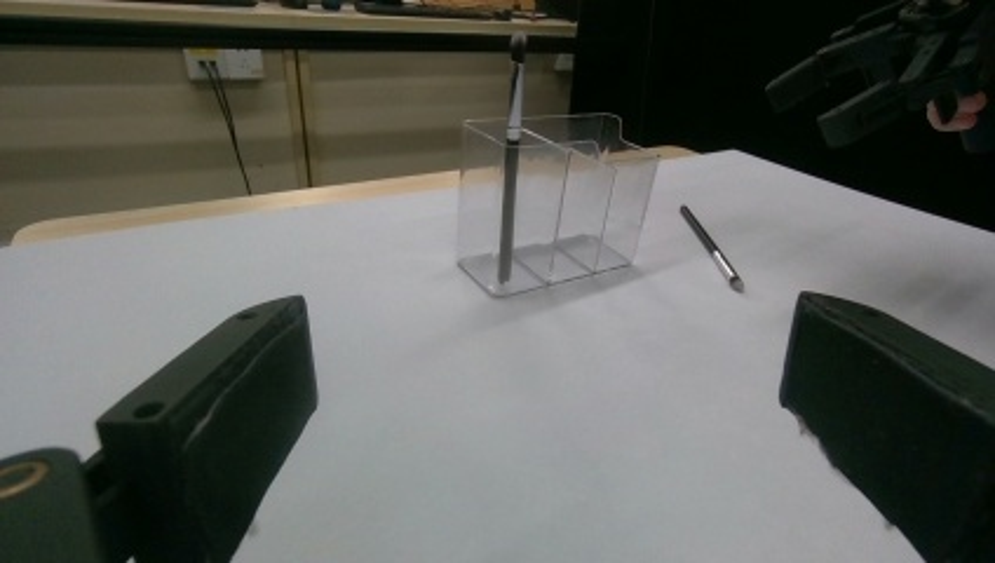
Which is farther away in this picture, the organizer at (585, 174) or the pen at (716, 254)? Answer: The pen is further away.
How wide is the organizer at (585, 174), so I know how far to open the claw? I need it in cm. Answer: Best guess: 13.3 centimeters.
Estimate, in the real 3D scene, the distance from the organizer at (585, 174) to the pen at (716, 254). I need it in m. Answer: approx 0.160 meters
